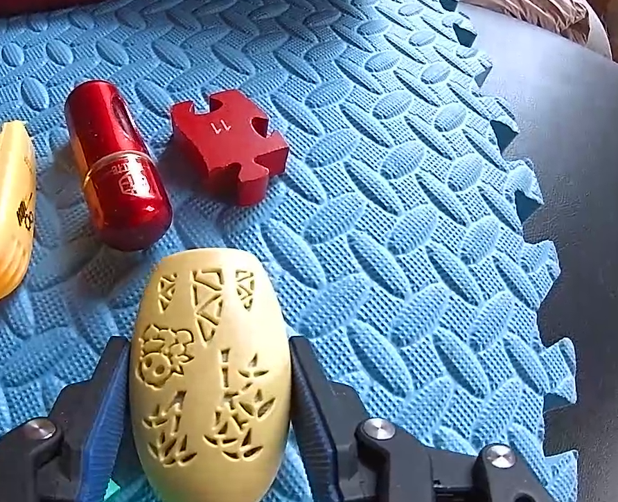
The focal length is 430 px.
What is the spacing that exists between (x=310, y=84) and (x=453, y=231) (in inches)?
3.73

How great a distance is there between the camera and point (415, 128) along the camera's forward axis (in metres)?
0.190

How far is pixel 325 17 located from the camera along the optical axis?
225mm

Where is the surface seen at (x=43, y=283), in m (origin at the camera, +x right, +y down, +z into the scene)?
(-0.090, 0.012, 0.125)

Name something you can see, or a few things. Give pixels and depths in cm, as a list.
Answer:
- blue foam mat (355,140): 18.0 cm
- red cylinder (113,167): 12.3 cm

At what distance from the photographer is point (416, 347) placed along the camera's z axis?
140 mm

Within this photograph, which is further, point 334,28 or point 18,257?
point 334,28

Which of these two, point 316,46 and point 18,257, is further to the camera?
point 316,46

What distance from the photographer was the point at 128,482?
0.103 metres

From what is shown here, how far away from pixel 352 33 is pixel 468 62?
75 mm

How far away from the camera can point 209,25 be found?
0.675ft

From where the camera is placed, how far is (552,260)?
171 mm

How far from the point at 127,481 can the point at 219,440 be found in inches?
1.56

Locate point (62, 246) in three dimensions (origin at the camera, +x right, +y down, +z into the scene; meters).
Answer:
(-0.087, -0.001, 0.133)

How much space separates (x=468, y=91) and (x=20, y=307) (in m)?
0.237

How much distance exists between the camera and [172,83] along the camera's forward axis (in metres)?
0.178

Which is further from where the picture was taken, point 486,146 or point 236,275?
point 486,146

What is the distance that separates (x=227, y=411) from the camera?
3.72 inches
